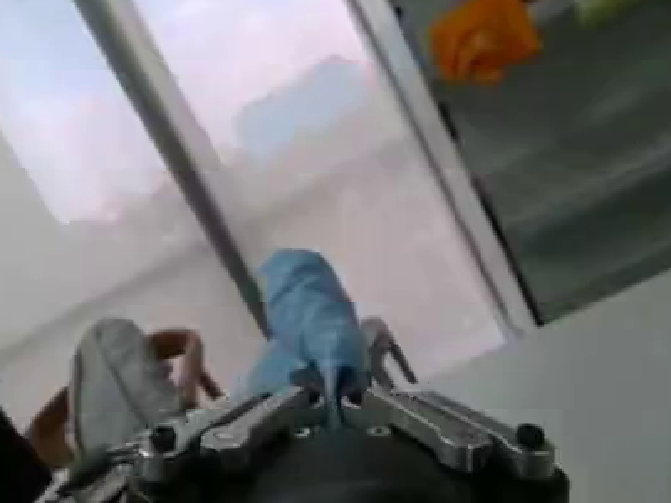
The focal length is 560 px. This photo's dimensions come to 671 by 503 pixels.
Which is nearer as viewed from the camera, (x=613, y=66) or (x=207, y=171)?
(x=613, y=66)

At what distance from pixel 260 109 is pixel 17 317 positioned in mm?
1160

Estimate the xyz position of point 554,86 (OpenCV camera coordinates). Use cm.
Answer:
(54.8, -41.6, 142.4)

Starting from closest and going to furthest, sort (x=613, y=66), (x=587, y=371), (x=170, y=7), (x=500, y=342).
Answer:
(x=587, y=371) < (x=613, y=66) < (x=170, y=7) < (x=500, y=342)

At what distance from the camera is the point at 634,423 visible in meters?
0.453

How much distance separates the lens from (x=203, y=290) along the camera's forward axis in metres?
1.866

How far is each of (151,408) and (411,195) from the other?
0.961 meters

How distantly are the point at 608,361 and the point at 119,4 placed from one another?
161.6 cm

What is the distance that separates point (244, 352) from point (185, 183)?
624 millimetres

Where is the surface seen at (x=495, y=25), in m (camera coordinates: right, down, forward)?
(0.295, -0.418, 1.038)

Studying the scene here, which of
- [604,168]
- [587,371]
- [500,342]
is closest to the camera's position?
[587,371]

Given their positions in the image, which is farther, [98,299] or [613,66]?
[98,299]

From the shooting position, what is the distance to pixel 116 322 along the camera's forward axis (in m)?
1.512

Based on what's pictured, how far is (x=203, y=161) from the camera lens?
172.9cm

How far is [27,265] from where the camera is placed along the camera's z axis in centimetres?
185.0

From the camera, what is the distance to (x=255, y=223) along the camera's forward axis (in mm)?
1780

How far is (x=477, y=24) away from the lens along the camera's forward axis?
1038mm

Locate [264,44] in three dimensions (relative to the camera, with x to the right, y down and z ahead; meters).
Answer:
(-0.211, -0.609, 1.604)

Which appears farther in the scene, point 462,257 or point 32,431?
point 462,257

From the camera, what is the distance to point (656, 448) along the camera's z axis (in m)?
0.421

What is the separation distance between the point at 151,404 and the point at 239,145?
2.650 feet

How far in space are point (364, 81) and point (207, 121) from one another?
49.7 centimetres

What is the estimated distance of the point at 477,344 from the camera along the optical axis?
1.857 meters
